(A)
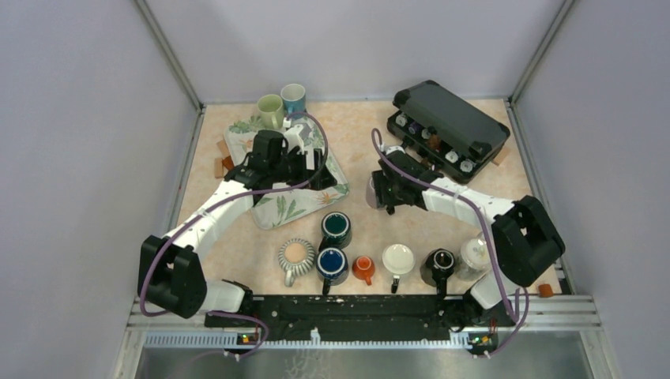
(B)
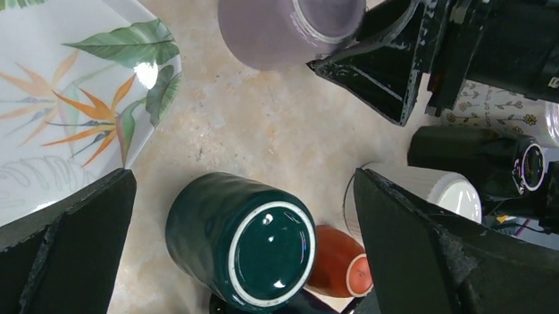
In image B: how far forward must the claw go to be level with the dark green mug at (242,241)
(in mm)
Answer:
Approximately 21 millimetres
